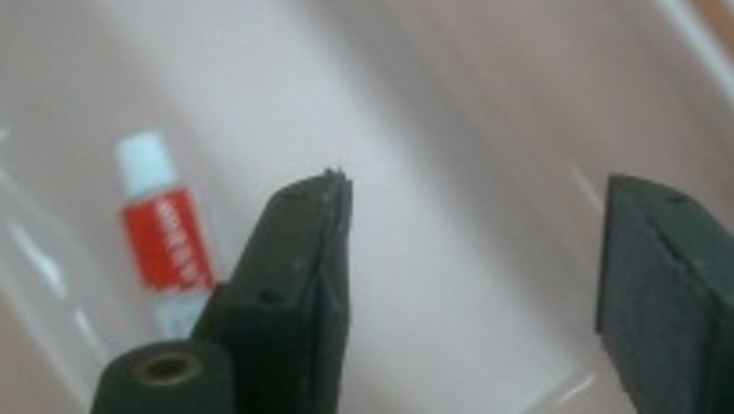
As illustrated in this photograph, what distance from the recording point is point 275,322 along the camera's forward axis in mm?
72

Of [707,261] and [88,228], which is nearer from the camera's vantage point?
[707,261]

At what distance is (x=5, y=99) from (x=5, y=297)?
0.195ft

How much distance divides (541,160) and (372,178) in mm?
51

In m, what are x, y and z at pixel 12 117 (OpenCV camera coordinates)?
(-0.107, -0.027, 0.241)

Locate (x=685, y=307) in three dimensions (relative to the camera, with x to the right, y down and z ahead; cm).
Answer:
(3.1, 1.0, 7.3)

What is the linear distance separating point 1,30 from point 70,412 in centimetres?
11.7

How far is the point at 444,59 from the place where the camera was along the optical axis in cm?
23.4

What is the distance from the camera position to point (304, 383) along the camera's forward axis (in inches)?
2.85

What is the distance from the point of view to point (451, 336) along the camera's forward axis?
0.768ft

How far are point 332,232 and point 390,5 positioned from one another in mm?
161

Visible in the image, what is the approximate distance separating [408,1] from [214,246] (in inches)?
3.68

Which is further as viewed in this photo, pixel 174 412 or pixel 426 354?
pixel 426 354

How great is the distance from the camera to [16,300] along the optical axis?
0.238 metres

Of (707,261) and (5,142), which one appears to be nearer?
(707,261)

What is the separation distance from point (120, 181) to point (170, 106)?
1.08 inches

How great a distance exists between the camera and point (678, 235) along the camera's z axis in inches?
3.13

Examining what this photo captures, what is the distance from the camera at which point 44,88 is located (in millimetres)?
240

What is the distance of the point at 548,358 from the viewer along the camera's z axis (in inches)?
9.18

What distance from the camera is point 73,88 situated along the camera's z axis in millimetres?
240

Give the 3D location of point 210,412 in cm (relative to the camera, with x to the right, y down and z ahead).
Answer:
(-1.2, 1.6, 6.1)
